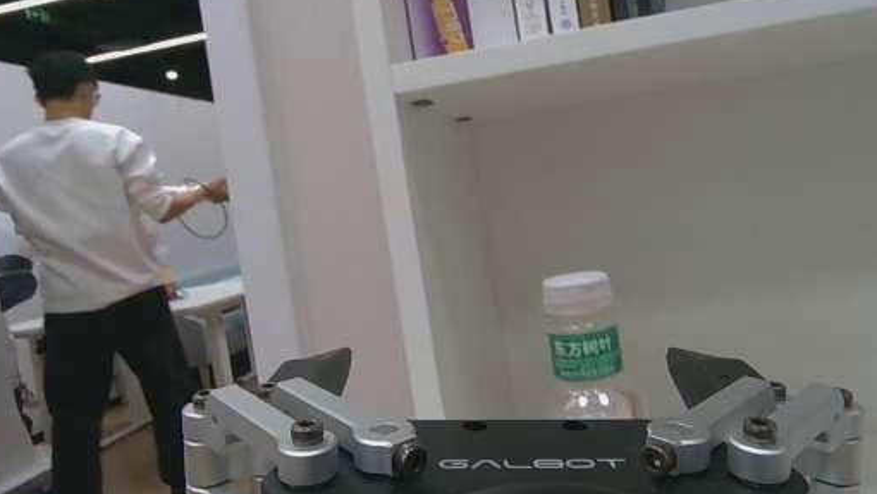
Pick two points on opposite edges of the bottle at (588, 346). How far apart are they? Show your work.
Real size ≈ 3.9 cm
Opposite edges: (551, 350), (620, 343)
Size in the image = sqrt((620 - 551)^2 + (350 - 343)^2) = 69 px
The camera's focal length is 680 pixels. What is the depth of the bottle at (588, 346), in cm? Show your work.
Depth = focal length * real size / size in the image = 680 * 3.9 / 69 = 38.4 cm
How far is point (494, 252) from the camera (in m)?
0.639
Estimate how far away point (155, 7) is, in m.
5.917
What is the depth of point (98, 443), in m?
2.067
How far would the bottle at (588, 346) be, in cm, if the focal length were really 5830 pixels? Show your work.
Depth = focal length * real size / size in the image = 5830 * 3.9 / 69 = 329.5 cm
